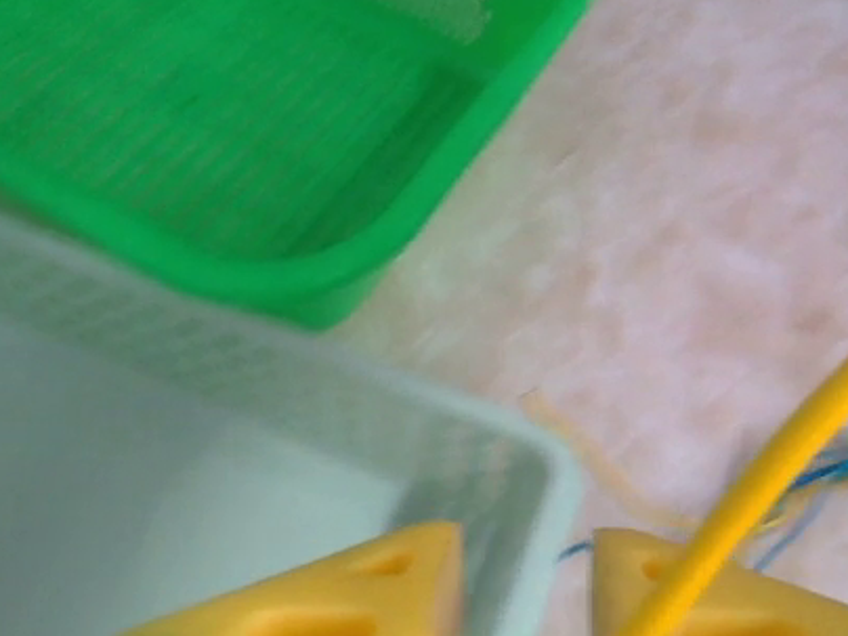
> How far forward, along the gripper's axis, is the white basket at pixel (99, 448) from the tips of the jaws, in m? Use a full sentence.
Along where the gripper points, the separation between its tips and the white basket at pixel (99, 448) is 0.193 m.
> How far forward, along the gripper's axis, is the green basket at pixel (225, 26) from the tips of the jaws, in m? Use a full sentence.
Along where the gripper points, the separation between its tips and the green basket at pixel (225, 26) is 0.410 m.
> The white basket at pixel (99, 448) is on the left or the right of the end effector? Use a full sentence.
To grasp the white basket at pixel (99, 448), the jaws have to slide left.
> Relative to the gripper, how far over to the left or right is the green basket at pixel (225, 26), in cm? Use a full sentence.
To line the gripper up with the green basket at pixel (225, 26), it needs to move 17.2 cm left.
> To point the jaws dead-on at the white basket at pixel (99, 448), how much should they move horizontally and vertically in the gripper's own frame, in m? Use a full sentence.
The alignment correction needed for the white basket at pixel (99, 448) in gripper coordinates is 0.172 m left and 0.139 m down.
